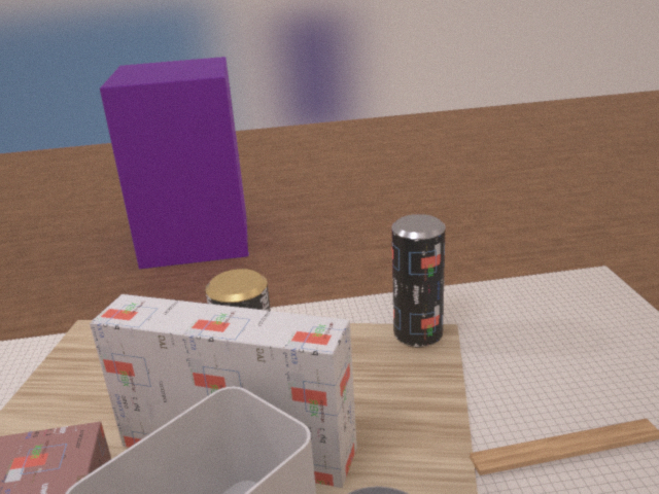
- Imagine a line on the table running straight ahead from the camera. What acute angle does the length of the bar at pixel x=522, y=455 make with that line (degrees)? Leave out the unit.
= 81
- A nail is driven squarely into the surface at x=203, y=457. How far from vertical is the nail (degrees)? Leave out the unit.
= 90
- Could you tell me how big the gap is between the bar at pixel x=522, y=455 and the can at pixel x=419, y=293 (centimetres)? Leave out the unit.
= 15
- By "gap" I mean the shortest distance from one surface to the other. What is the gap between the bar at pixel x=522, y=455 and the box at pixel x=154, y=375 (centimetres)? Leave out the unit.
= 9
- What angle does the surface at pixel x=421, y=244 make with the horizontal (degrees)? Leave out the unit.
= 90
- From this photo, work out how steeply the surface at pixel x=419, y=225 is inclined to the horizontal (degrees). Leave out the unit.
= 0
